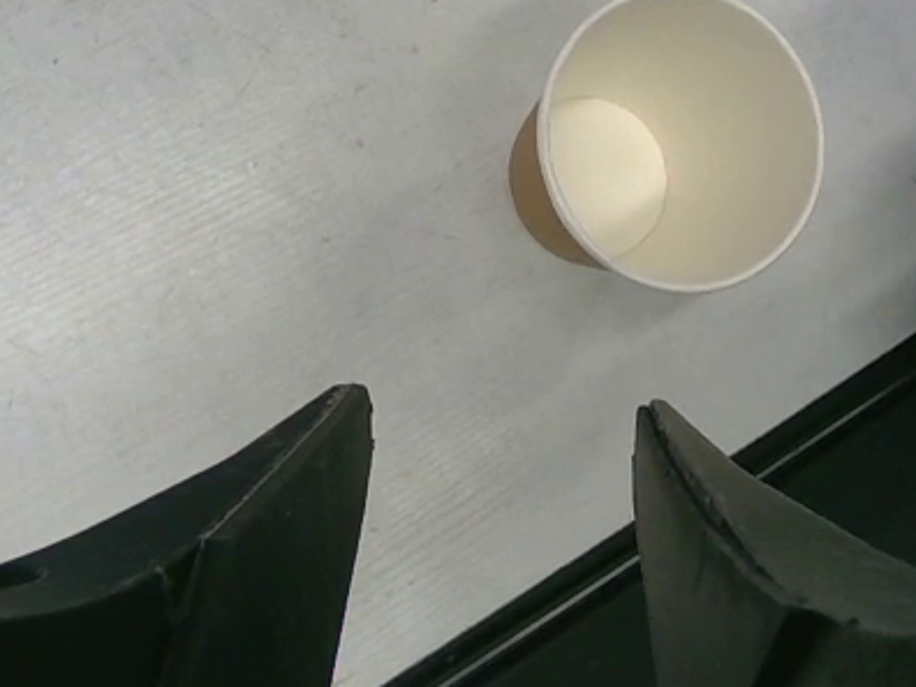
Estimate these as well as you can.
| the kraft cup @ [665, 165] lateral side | right |
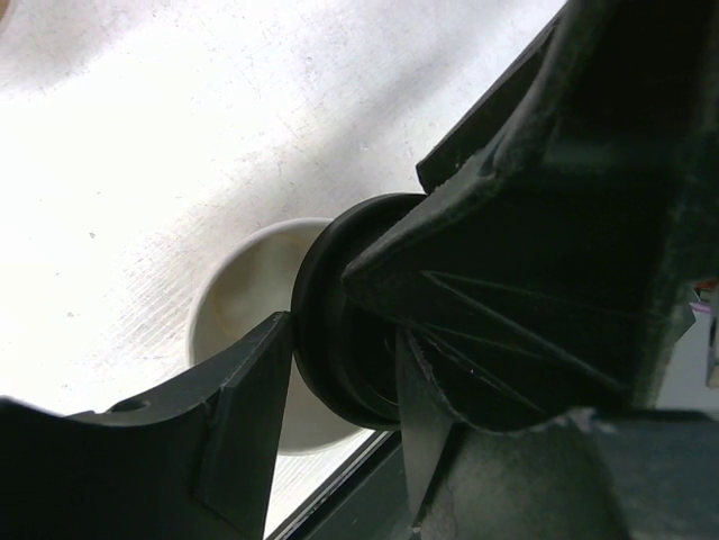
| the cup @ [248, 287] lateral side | left |
